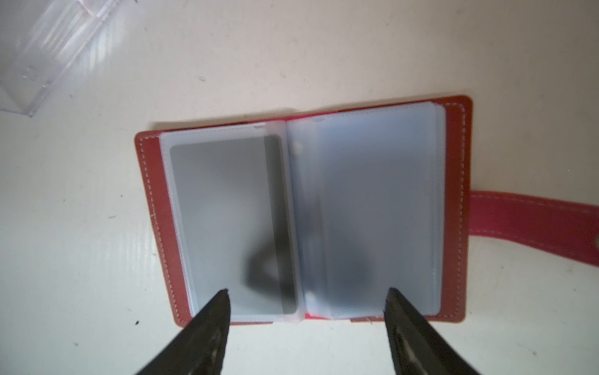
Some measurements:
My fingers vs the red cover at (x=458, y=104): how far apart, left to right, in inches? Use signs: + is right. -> +2.8
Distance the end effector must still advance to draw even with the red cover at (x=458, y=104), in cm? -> 4.1
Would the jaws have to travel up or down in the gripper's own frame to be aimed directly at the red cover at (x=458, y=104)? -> up
